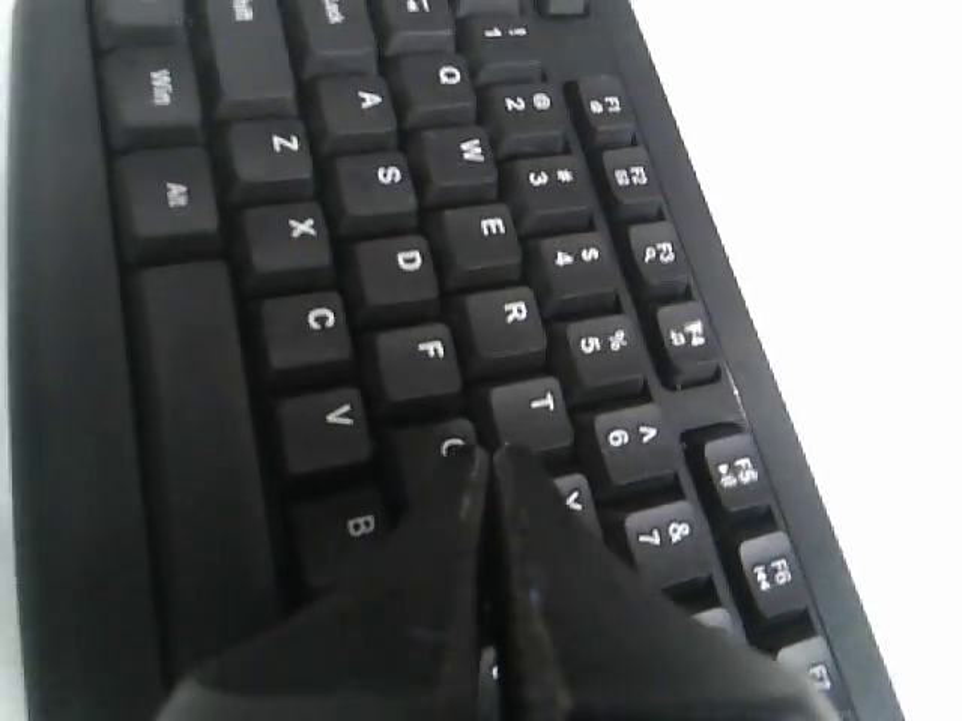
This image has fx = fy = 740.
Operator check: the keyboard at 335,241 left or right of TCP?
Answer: left
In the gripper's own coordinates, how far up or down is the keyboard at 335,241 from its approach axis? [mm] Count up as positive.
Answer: 39
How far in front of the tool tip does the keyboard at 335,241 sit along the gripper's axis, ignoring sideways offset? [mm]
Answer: 41
